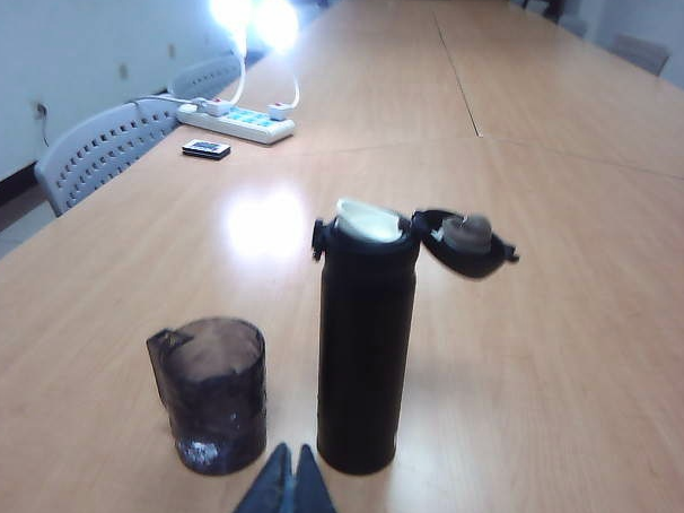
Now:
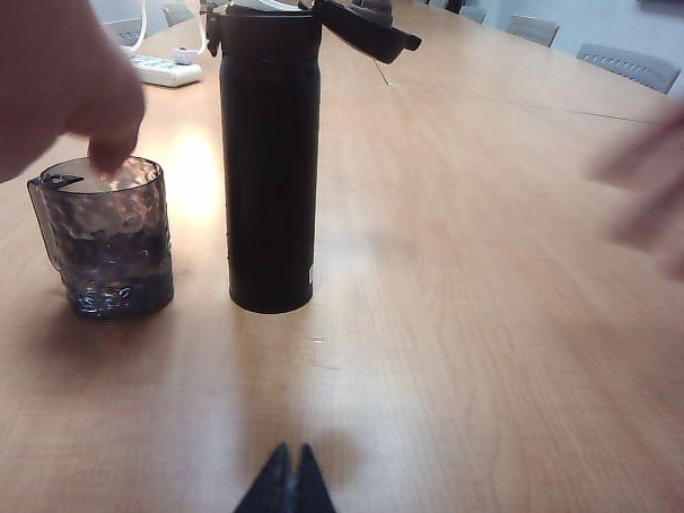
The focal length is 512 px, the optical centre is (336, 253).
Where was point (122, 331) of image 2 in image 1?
[221, 488]
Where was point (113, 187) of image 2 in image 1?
[219, 349]
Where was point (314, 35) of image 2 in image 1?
[411, 253]
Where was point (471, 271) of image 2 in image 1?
[558, 429]
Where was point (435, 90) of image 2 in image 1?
[528, 146]
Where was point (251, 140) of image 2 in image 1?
[346, 344]
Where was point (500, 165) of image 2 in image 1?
[596, 265]
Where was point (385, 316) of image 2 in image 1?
[467, 490]
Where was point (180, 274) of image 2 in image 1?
[272, 412]
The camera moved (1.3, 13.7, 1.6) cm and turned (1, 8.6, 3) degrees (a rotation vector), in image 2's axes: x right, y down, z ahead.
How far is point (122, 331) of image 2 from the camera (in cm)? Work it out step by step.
Match in image 1: (221, 488)
Lens distortion: small
With the camera's turn undone = (221, 488) rotated by (-1, -8.6, -3) degrees = (149, 518)
Parallax in y = 518 - 331 = 187 px
Pixels from centre = 518 - 253 = 265 px
Depth = (focal length * move down - pixels from centre * move ahead) / parallax = (512 * 13.7 - 265 * 1.6) / 187 = (7014.4 - 424) / 187 = 6590.4 / 187 = 35.2 cm
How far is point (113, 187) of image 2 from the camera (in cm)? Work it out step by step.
Match in image 1: (219, 349)
Lens distortion: small
With the camera's turn undone = (219, 349) rotated by (-1, -8.6, -3) degrees = (140, 371)
Parallax in y = 371 - 187 = 184 px
Pixels from centre = 371 - 253 = 118 px
Depth = (focal length * move down - pixels from centre * move ahead) / parallax = (512 * 13.7 - 118 * 1.6) / 184 = (7014.4 - 188.8) / 184 = 6825.6 / 184 = 37.1 cm
